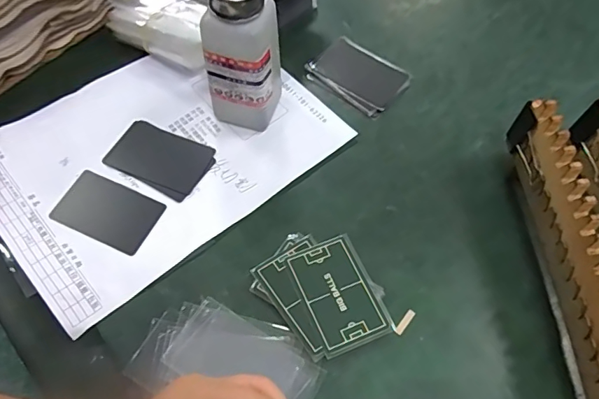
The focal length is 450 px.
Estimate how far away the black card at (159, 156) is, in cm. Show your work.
Opposite edges: (120, 137), (201, 179)
Physical span ≈ 8.3 cm
Apparent span = √((201 - 120)² + (179 - 137)²) = 91 px
Depth = focal length · physical span / apparent span = 450 · 8.3 / 91 = 41.0 cm
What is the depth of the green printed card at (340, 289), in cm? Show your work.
Opposite edges: (317, 243), (361, 345)
Physical span ≈ 8.6 cm
Apparent span = √((361 - 317)² + (345 - 243)²) = 111 px
Depth = focal length · physical span / apparent span = 450 · 8.6 / 111 = 34.9 cm
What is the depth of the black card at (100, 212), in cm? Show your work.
Opposite edges: (66, 192), (150, 232)
Physical span ≈ 8.0 cm
Apparent span = √((150 - 66)² + (232 - 192)²) = 93 px
Depth = focal length · physical span / apparent span = 450 · 8.0 / 93 = 38.7 cm
